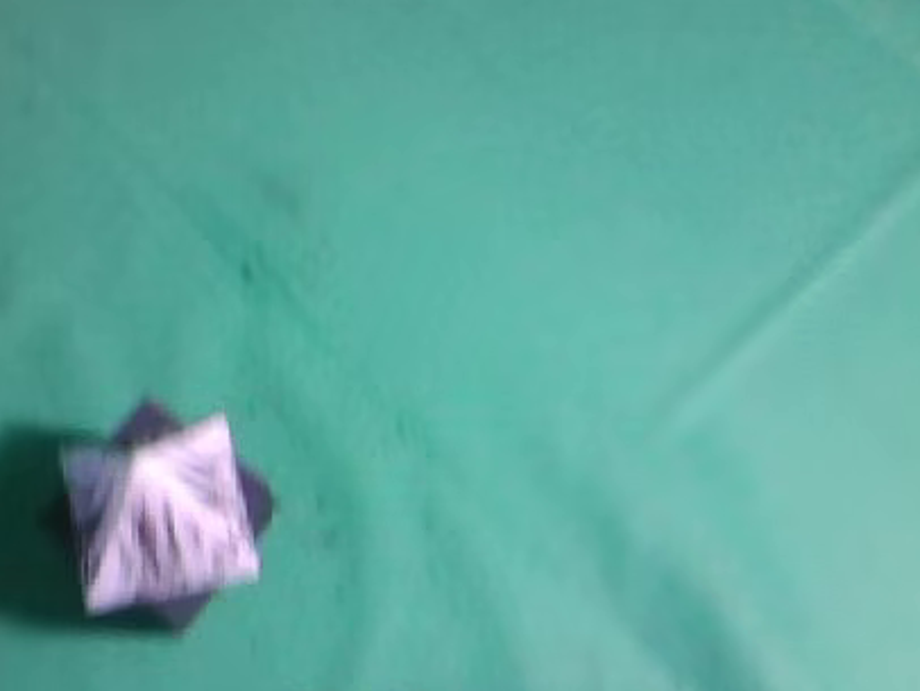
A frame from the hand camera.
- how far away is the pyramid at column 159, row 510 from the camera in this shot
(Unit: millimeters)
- Somewhere near 367mm.
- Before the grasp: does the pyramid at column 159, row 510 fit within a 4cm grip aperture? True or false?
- False
